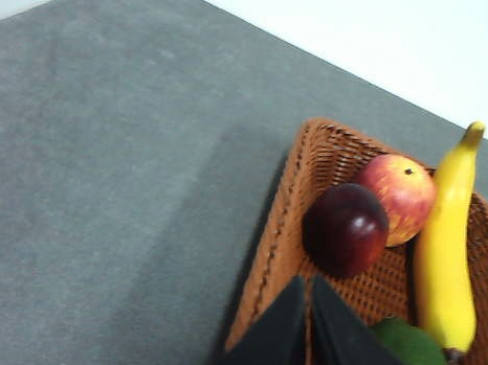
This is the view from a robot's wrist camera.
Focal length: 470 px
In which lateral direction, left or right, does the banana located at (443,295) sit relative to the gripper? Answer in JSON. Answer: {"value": "right"}
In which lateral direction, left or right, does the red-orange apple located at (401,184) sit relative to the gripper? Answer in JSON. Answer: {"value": "right"}
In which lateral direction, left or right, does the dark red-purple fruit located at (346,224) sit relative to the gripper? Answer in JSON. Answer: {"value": "right"}
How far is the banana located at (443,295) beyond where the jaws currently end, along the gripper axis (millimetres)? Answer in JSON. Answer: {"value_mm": 184}
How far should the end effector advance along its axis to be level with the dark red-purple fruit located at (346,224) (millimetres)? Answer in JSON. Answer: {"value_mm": 190}
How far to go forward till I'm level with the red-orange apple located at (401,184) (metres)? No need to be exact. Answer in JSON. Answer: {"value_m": 0.24}
